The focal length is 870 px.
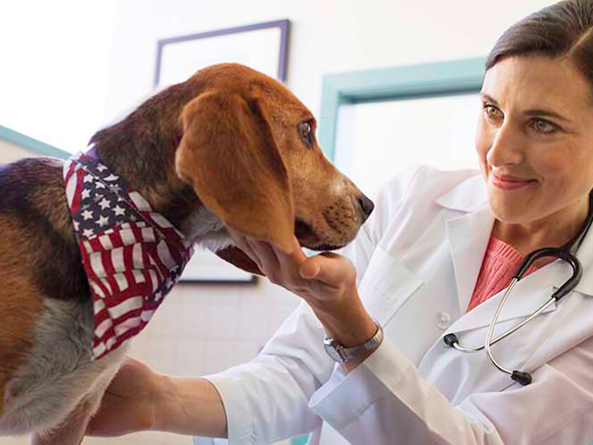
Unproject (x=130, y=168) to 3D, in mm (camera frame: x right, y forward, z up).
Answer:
(-191, 988, 62)

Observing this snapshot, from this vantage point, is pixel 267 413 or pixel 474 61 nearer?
pixel 267 413

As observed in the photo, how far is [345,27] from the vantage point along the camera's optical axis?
13.3 ft

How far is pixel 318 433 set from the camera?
1731 millimetres

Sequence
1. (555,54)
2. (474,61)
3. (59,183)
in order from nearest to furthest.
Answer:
(59,183)
(555,54)
(474,61)

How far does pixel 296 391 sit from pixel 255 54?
9.09 feet

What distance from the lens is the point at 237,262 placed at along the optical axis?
1171 millimetres

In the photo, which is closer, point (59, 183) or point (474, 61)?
point (59, 183)

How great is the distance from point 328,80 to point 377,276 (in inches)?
93.8

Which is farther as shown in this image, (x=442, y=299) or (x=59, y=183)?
(x=442, y=299)

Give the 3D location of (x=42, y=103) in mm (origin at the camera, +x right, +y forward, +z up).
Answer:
(-1135, 3793, 532)

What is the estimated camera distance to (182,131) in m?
0.99

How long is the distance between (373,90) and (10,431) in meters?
3.14

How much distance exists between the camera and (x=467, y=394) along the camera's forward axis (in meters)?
1.63

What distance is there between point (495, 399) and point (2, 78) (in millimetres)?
2711

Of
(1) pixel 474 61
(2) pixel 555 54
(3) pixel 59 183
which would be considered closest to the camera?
(3) pixel 59 183

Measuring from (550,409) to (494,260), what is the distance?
379 millimetres

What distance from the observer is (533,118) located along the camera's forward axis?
1518 mm

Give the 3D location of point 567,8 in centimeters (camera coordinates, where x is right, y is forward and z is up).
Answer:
(48, 160, 38)

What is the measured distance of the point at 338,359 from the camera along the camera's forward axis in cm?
132

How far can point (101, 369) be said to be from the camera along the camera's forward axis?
101cm

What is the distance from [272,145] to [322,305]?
279 millimetres

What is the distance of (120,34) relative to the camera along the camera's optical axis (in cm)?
453
